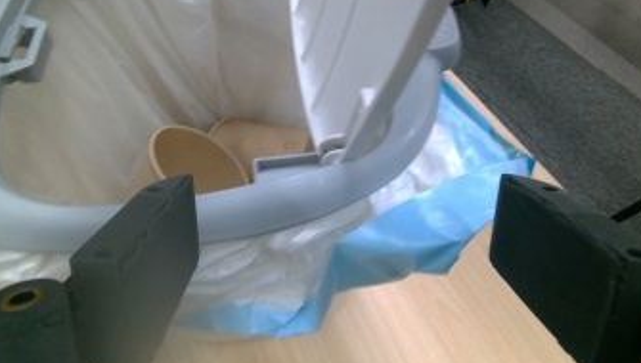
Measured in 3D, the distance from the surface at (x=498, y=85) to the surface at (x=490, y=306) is 1245 mm.
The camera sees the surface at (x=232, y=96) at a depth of 323 mm.
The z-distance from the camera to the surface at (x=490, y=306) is 361 mm.
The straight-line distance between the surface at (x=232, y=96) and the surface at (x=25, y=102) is 151 mm.
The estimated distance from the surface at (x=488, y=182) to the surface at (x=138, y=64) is 233 mm.
